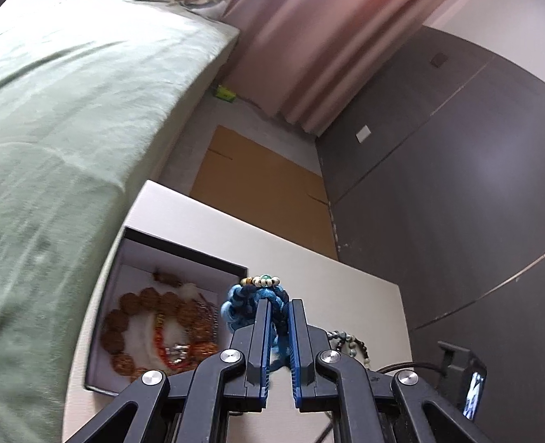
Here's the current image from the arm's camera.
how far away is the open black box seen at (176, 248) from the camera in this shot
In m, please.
0.177
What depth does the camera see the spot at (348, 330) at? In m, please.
0.290
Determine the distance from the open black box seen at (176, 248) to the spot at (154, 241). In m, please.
0.018
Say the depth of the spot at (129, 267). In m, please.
0.192
